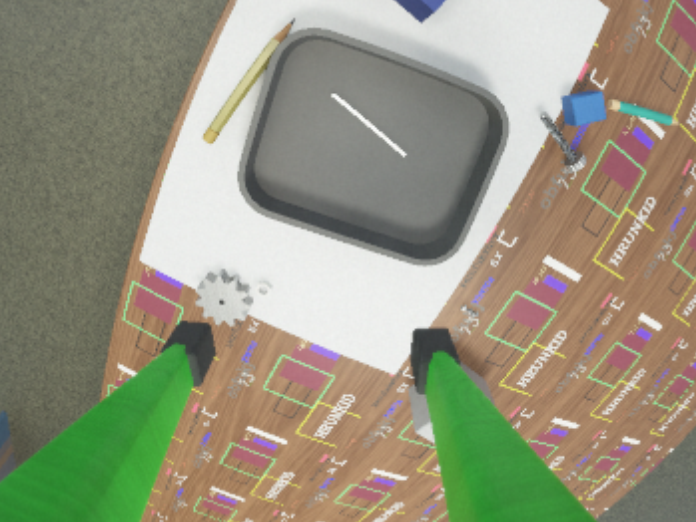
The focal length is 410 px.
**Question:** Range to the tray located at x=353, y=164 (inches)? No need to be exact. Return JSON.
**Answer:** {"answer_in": 12}

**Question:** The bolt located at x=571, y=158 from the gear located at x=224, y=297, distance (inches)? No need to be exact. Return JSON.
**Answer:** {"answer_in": 12}

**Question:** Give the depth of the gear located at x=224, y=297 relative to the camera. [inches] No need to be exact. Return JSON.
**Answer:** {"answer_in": 14}

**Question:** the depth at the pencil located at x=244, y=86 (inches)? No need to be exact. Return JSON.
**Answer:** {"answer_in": 11}

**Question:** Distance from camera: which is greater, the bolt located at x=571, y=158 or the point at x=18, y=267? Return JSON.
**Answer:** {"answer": "point at x=18, y=267"}

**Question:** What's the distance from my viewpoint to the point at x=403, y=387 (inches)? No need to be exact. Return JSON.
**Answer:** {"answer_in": 16}

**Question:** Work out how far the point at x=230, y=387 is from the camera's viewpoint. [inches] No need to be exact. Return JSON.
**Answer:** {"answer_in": 16}

